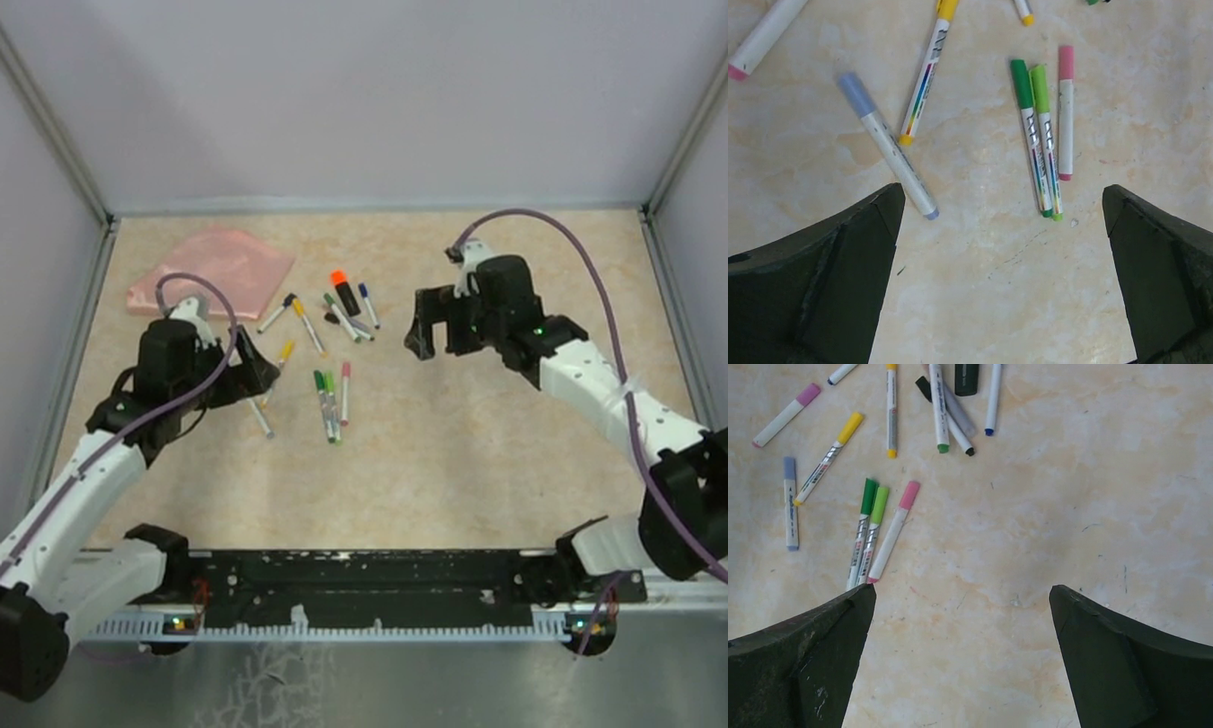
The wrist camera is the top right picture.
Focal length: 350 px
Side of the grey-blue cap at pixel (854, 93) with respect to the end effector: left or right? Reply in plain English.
Horizontally, the grey-blue cap at pixel (854, 93) is offset from the gripper to the left.
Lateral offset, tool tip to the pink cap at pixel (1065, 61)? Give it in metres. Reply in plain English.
The arm's lateral step to align the jaws with the pink cap at pixel (1065, 61) is 0.055 metres right.
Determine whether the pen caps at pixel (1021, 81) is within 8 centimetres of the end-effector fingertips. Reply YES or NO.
NO.
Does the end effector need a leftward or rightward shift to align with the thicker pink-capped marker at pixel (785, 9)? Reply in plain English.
In the photo, the thicker pink-capped marker at pixel (785, 9) is found to the left of the gripper.
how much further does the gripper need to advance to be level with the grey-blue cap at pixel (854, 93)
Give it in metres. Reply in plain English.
Along the tool axis, the grey-blue cap at pixel (854, 93) sits beyond the tool tip by 0.102 metres.
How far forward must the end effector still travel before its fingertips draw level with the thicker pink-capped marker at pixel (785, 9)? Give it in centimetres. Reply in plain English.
The forward distance from the fingertips along the gripper's axis to the thicker pink-capped marker at pixel (785, 9) is 12.8 centimetres.
